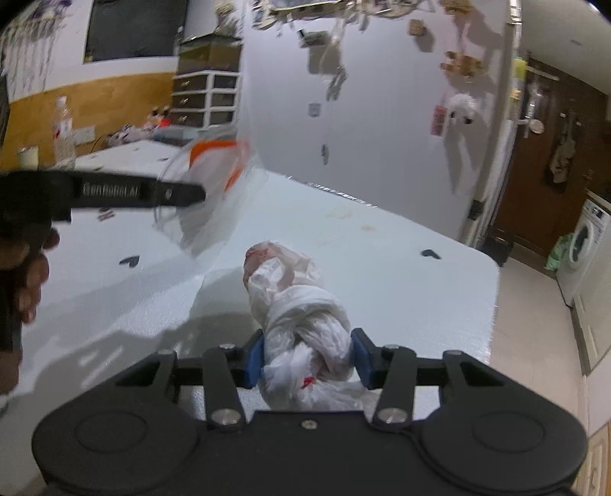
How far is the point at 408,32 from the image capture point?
2.219 feet

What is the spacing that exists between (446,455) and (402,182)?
1.00m

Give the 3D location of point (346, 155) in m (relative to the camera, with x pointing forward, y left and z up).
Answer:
(1.033, -0.129, 0.420)

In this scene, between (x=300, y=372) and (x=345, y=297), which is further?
(x=345, y=297)

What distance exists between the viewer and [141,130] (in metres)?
1.17

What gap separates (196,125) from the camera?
1.16m

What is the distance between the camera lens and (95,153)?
2.417 ft

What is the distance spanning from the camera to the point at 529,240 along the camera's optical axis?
2.28 m

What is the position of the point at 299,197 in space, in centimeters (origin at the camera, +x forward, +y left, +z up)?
(48.0, 2.1, 11.7)

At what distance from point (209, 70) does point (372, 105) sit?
77.7 centimetres

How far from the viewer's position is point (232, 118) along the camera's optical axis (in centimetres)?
126.9

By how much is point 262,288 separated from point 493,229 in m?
2.56

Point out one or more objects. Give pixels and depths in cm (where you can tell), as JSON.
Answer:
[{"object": "water bottle", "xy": [63, 129]}, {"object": "table", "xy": [382, 267], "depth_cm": 31.8}, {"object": "cup", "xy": [27, 156]}]

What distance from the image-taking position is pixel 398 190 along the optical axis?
37.84 inches

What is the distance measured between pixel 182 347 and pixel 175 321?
0.100 feet

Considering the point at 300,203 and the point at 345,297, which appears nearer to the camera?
the point at 345,297

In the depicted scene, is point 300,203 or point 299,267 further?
point 300,203

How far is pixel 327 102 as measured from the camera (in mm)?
981
